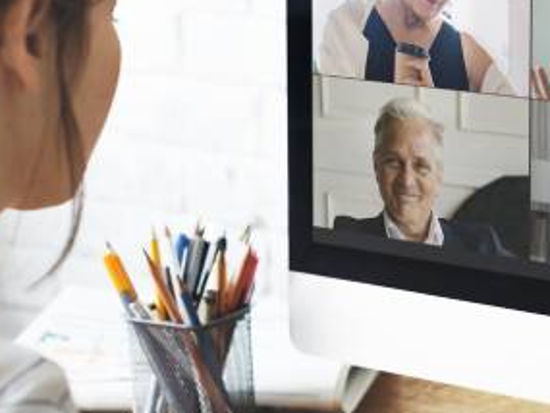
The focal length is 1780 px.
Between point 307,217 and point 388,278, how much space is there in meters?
0.08

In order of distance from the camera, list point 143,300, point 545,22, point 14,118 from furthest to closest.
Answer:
point 143,300 → point 545,22 → point 14,118

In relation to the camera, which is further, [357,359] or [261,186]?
[261,186]

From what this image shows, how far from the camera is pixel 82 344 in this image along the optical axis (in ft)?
5.34

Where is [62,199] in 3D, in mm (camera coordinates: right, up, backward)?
(-119, 4, -1018)

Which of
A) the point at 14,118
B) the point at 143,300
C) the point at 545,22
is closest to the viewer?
the point at 14,118

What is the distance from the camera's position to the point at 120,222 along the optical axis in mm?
2053

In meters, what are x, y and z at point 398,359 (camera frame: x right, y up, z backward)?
(0.09, -0.12, -1.34)

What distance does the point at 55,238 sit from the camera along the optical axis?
2.13 metres

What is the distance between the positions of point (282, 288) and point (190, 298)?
18.7 inches

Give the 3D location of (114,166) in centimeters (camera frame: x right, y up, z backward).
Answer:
(-18, 5, -204)

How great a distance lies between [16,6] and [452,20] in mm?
456

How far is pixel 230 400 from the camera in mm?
1430

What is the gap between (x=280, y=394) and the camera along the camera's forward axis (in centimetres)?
147

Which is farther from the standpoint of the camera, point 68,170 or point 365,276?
point 365,276

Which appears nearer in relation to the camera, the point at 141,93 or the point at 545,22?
the point at 545,22

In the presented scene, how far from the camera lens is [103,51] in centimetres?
98

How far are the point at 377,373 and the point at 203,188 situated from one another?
473mm

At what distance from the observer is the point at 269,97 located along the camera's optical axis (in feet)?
6.13

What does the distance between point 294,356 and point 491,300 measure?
28cm

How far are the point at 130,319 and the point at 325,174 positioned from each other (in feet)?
0.66

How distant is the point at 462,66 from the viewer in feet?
4.11

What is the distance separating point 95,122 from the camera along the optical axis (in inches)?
39.6
